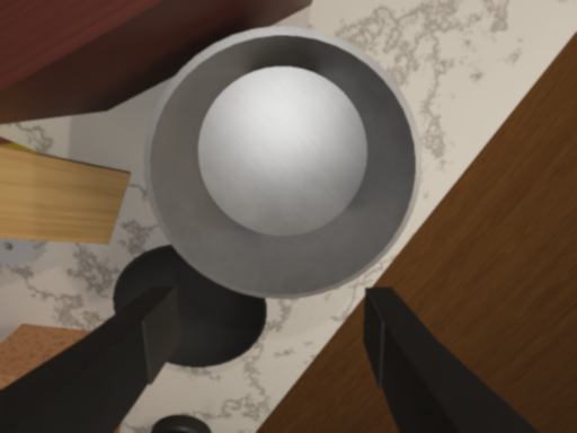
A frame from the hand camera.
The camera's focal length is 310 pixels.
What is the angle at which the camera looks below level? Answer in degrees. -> 68 deg
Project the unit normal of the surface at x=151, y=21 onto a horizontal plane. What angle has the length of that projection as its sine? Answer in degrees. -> 90 deg
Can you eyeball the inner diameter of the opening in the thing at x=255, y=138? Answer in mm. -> 190 millimeters
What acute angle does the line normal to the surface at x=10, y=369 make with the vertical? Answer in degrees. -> 89 deg
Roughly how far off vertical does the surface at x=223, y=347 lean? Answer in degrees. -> 40 deg
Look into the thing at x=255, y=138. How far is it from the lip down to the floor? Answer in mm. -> 88 millimeters
